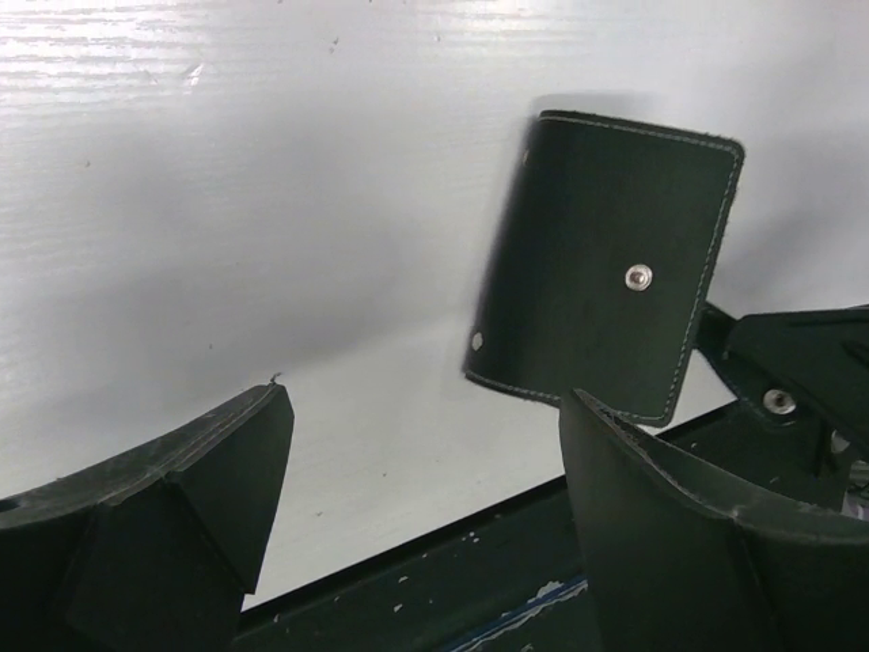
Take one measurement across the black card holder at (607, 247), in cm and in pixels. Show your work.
Physical span ≈ 7.5 cm
Edges: (501, 234), (706, 290)
Span in the image = √((706 − 501)² + (290 − 234)²) = 213 px
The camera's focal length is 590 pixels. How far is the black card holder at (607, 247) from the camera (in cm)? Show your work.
Depth = focal length × physical span / span in the image = 590 × 7.5 / 213 = 20.8 cm
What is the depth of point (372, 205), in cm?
20.1
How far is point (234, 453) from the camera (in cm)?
11.1
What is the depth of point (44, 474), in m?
0.177
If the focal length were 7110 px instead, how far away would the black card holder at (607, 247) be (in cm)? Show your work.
Depth = focal length × physical span / span in the image = 7110 × 7.5 / 213 = 250.4 cm
